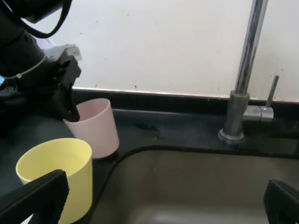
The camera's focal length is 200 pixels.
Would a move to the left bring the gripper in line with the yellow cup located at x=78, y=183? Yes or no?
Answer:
yes
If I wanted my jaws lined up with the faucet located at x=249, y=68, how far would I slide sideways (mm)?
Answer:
right: 144 mm
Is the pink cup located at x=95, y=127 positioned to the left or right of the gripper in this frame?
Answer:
left
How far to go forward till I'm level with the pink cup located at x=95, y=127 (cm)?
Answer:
19.1 cm
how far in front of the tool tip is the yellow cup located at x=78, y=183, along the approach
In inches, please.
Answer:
3.6 in
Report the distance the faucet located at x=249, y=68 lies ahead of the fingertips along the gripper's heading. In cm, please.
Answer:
29.6 cm
